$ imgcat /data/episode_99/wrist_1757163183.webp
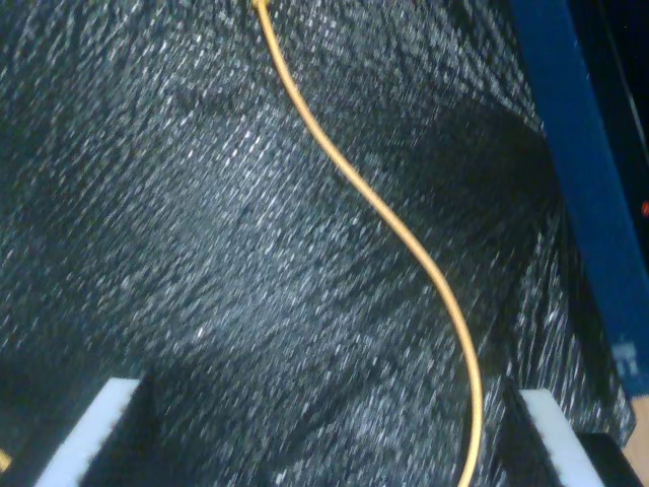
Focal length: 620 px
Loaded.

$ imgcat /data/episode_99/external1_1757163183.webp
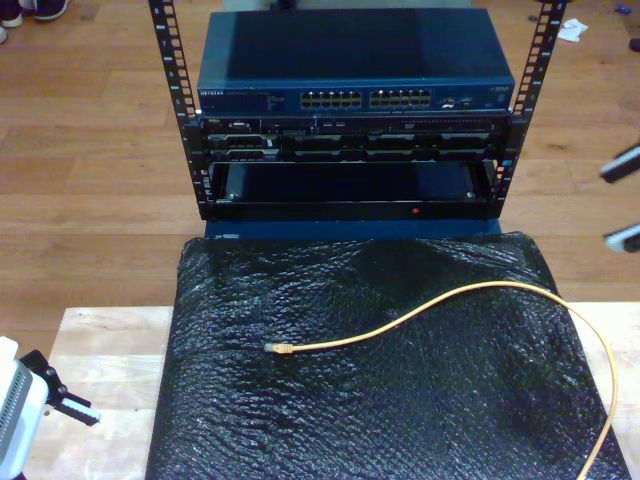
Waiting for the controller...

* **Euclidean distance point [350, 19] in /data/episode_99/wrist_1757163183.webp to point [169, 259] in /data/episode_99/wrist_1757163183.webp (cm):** 24.2
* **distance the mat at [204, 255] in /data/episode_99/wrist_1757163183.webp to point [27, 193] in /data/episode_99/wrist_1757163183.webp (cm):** 13.3
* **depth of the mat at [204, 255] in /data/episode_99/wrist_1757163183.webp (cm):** 45.2
